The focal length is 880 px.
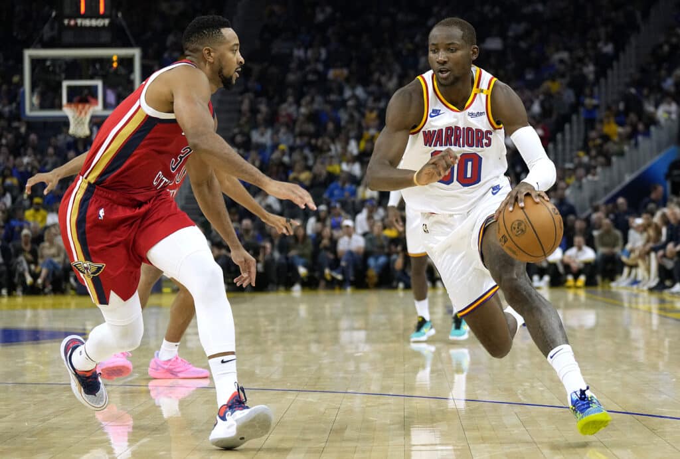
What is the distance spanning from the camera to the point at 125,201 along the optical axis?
4.37 m

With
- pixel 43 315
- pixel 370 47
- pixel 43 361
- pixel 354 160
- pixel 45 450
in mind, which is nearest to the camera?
pixel 45 450

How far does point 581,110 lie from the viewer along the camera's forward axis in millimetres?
20484

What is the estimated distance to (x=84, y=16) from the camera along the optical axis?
12.5 m

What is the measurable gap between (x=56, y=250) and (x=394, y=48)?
1229cm

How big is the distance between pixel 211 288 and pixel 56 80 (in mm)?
10580

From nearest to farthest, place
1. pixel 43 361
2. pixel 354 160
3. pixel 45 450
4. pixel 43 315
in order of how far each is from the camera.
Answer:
pixel 45 450 < pixel 43 361 < pixel 43 315 < pixel 354 160

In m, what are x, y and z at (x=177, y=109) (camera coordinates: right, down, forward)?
(-0.74, -0.54, 3.98)

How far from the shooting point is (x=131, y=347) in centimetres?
457

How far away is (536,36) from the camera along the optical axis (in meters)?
24.2

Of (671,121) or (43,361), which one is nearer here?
(43,361)

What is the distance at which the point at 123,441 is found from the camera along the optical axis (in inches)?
163

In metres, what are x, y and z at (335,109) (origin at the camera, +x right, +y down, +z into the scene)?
(-0.12, -2.98, 21.83)

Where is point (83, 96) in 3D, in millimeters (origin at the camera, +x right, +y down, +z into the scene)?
(-3913, -2025, 13367)

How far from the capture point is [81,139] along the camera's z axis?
19.3 metres

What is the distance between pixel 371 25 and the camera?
25.1m

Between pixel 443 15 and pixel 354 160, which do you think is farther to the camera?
pixel 443 15

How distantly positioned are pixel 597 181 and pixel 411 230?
1172cm

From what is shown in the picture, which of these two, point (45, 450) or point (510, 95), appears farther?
point (510, 95)

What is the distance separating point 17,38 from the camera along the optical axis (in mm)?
24094

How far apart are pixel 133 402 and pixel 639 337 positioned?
4962 millimetres

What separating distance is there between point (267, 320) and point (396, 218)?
3.16 m

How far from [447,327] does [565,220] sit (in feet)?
26.3
